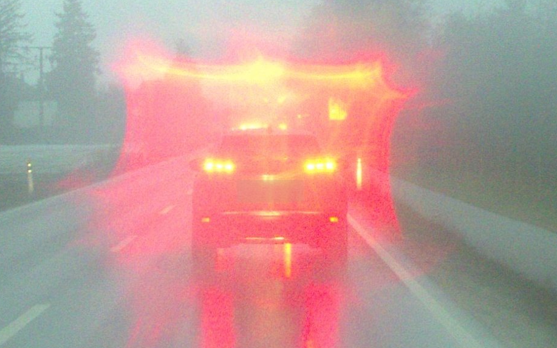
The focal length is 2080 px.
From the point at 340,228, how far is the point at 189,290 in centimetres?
174

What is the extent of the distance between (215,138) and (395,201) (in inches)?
80.4

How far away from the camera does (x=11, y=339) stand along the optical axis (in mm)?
15162

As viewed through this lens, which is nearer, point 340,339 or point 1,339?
point 1,339

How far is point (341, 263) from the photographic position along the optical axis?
22275 millimetres

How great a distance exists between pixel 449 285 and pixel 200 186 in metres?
3.03

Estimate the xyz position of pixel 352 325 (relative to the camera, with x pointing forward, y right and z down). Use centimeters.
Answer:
(2221, 79, 161)

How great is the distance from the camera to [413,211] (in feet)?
73.1

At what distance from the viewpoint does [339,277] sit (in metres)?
22.3

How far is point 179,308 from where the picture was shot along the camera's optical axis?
2198 centimetres

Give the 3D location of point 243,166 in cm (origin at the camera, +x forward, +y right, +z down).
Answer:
(2225, -37, -8)

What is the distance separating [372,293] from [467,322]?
19.5 feet

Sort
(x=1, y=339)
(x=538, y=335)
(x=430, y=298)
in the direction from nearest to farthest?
(x=1, y=339)
(x=538, y=335)
(x=430, y=298)

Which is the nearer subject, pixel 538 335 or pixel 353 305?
pixel 538 335

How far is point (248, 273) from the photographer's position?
22220 mm

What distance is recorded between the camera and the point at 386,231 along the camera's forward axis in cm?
2229

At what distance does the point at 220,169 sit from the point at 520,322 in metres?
5.33

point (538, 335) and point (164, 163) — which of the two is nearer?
point (538, 335)

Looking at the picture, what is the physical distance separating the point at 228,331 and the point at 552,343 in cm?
682

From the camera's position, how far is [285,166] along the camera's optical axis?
72.8ft

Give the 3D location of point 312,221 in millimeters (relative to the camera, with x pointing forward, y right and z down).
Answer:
(22190, 360, 503)

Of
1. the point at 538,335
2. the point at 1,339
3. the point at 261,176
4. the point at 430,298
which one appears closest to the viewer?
the point at 1,339

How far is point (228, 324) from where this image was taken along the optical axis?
2225 centimetres
